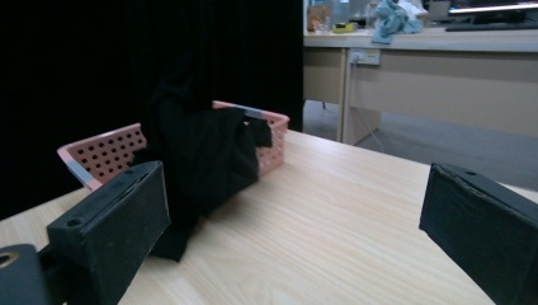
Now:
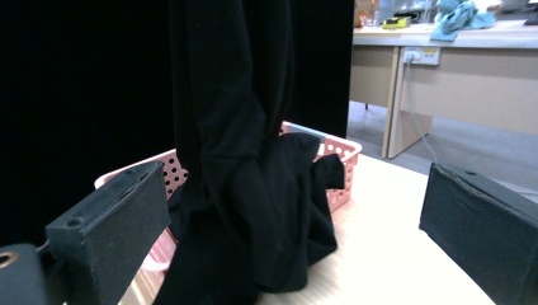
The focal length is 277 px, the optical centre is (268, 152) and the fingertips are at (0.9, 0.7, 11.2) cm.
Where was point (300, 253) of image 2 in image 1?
[219, 176]
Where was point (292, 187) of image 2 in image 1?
[214, 131]
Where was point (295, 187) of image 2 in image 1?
[217, 132]
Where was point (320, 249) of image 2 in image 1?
[240, 180]
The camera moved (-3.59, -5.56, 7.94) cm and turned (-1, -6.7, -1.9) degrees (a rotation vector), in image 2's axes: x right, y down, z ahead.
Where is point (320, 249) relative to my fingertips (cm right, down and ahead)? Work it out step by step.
In image 1: (240, 180)
Lens distortion: small
Corrected for the turn = (240, 180) rotated by (1, 6.7, 1.9) degrees = (272, 175)
Parallax in y = 175 − 249 = -74 px
Pixels from centre = 175 − 152 = 23 px
Depth = (focal length × move down − pixels from centre × move ahead) / parallax = (277 × (-5.56) − 23 × 7.94) / (-74) = (-1540.12 − 182.62) / (-74) = -1722.74 / (-74) = 23.3 cm
Right of the camera = (x − centre x) × depth / focal length = (320 − 268) × 23.3 / 277 = 4.4 cm
Down from the camera = (y − centre y) × depth / focal length = (249 − 152) × 23.3 / 277 = 8.2 cm
Offset = (right, down, depth) − fingertips = (4.4, 8.2, 23.3) − (0.9, 0.7, 11.2) = (3.5, 7.5, 12.1) cm
Would the fingertips close on that exact spot? no
